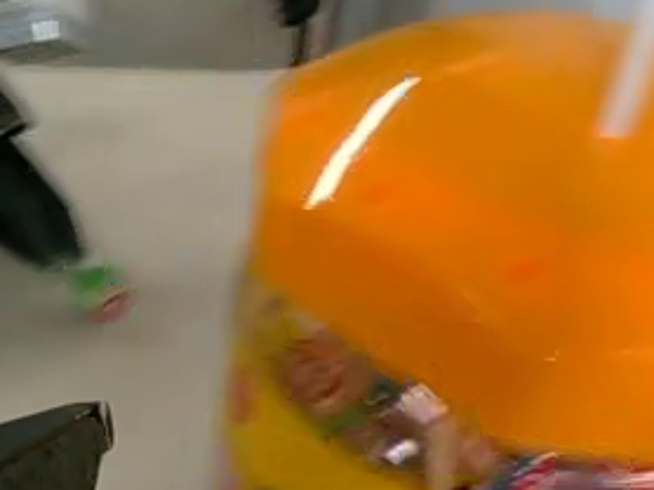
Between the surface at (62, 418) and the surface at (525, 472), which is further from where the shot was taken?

the surface at (525, 472)

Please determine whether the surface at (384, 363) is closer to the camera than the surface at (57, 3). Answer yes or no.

yes

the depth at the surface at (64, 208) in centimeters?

around 46.9 cm

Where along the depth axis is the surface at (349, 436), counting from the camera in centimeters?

around 16.5 cm

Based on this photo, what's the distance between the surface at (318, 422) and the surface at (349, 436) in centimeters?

around 0.7 cm

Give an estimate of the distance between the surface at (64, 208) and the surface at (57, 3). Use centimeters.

around 9.8 cm

